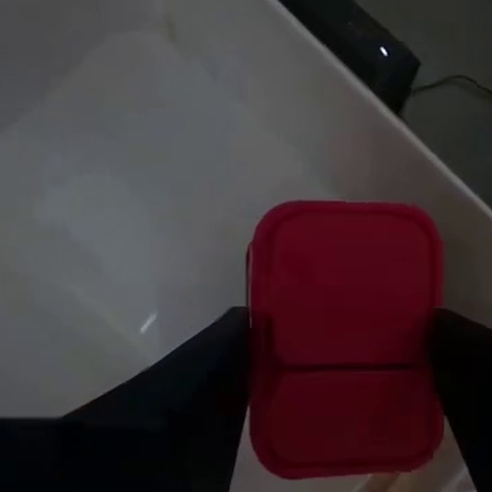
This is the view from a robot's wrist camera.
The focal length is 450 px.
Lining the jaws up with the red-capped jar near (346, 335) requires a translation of 0.1 cm left and 0.1 cm down.
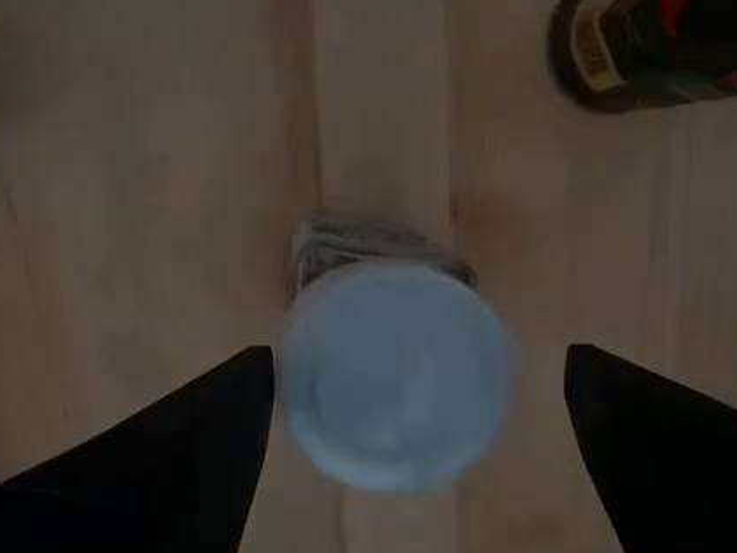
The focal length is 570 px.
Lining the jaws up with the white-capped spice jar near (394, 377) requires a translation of 0.6 cm left and 0.0 cm down.
